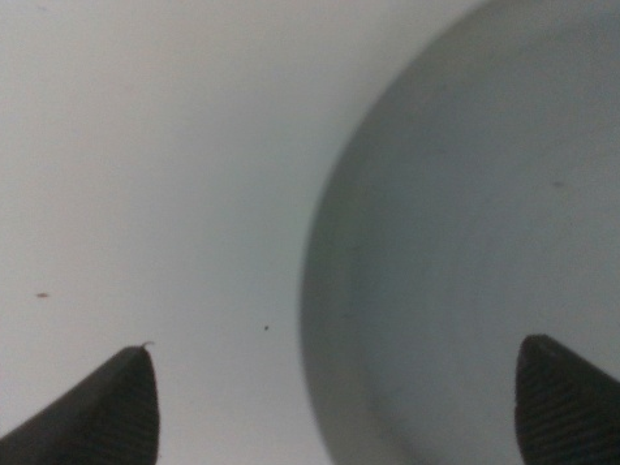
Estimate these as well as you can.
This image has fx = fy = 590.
[request] the depth at the grey-blue bowl at (526, 194)? Use a full sentence.
[reply] The image puts the grey-blue bowl at (526, 194) at a depth of 16.4 cm.
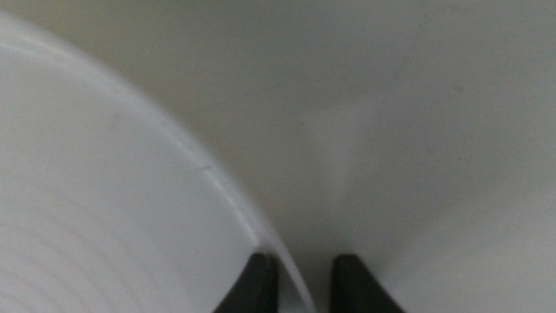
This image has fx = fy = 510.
[request] the depth at the white bowl at (52, 217)? Use a full sentence.
[reply] The image puts the white bowl at (52, 217) at a depth of 11.7 cm.
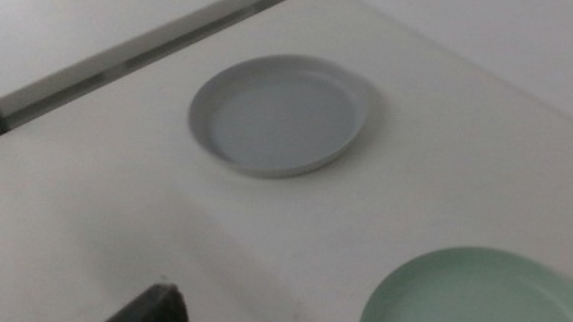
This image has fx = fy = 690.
[request] the depth at the grey-blue bowl at (278, 116)? Use a full sentence.
[reply] The image puts the grey-blue bowl at (278, 116) at a depth of 71.7 cm.
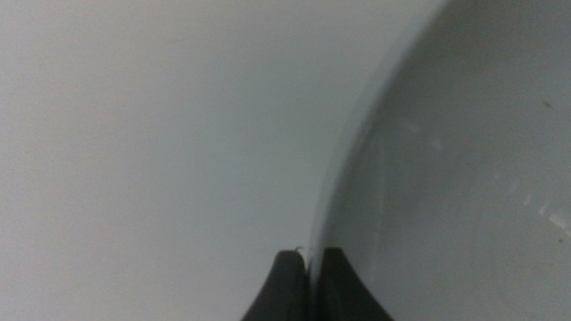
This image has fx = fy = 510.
[request] the depth at the pale grey-blue bowl at (498, 169)? Use a full sentence.
[reply] The image puts the pale grey-blue bowl at (498, 169) at a depth of 14.0 cm.
